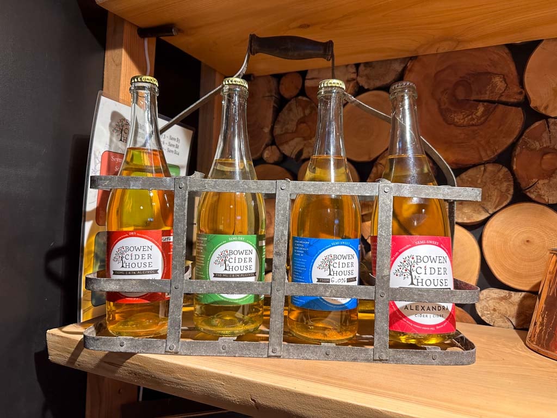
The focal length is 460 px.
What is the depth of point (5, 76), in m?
0.546
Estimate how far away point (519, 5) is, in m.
0.576
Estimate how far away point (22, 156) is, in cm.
56.5
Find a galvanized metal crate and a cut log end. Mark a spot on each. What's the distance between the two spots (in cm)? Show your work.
Galvanized metal crate: at (281, 282), depth ~ 49.1 cm
Cut log end: at (468, 102), depth ~ 69.0 cm
Difference across the image ~ 36.7 cm
Depth difference = 69.0 - 49.1 = 19.9 cm
Total distance = sqrt(difference across the image**2 + depth difference**2) = sqrt(36.7**2 + 19.9**2) = 41.7 cm
